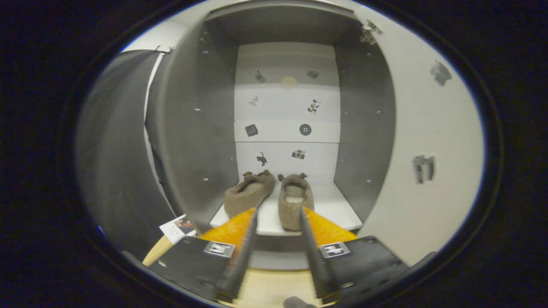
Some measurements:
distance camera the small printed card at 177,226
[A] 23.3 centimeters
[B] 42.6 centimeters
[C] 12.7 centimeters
[B] 42.6 centimeters

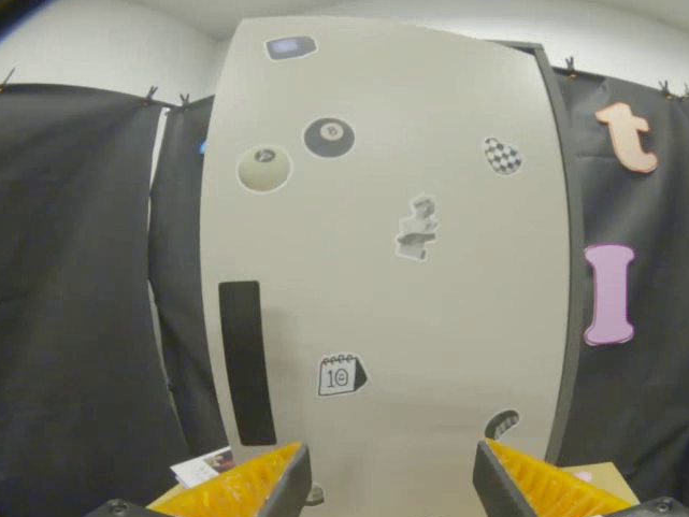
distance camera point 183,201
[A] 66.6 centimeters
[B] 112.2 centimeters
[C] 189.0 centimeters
[B] 112.2 centimeters

